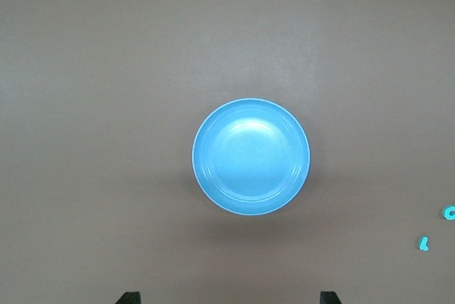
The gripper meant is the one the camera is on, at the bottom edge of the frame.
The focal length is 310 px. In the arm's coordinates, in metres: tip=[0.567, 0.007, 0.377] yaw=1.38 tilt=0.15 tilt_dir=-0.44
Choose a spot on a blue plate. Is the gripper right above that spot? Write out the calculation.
Blue plate: at (250, 150)
Going straight down, the gripper lands at: (252, 167)
Gap right in the picture ≈ -0.003 m
Gap up in the picture ≈ 0.031 m
Picture right, in the arm's axes = (cos(yaw), sin(yaw)) = (cos(1.38), sin(1.38)) = (0.190, 0.982)
Picture up, in the arm's axes = (-sin(yaw), cos(yaw)) = (-0.982, 0.190)
Move = gap right * picture right + gap up * picture up = -0.003 * (0.190, 0.982) + 0.031 * (-0.982, 0.190) = (-0.031, 0.003) m
Target = tip + move = (0.567, 0.007) + (-0.031, 0.003) = (0.536, 0.010) m
Distance to move = sqrt((-0.031)^2 + 0.003^2) = 0.031 m
Lined up (within 0.02 m)? 0.031 >= 0.02, so no
